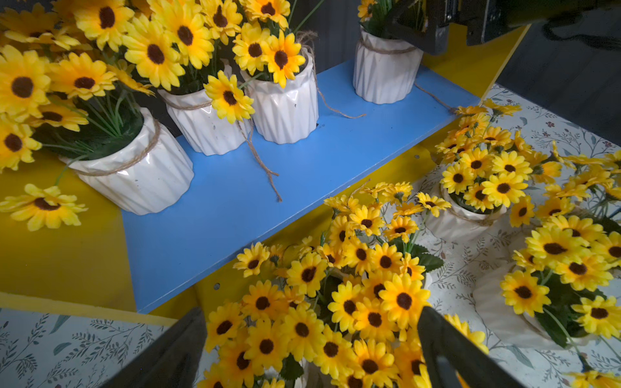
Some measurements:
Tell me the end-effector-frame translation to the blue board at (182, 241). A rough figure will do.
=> The fingertips will meet the blue board at (182, 241) after a gripper-frame move of 14cm to the left, 6cm down and 12cm forward.
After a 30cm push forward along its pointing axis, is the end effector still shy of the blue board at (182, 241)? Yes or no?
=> No.
